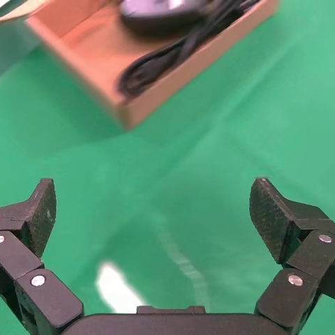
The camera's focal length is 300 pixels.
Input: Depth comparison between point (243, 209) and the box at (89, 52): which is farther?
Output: the box at (89, 52)
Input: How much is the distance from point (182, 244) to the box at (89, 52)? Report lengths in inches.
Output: 10.1 inches
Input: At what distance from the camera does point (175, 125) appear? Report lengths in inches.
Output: 13.1 inches
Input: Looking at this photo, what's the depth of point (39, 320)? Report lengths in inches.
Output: 3.0 inches
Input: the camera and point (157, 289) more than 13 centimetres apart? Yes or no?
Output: yes
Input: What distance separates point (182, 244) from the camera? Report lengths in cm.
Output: 29.1 centimetres
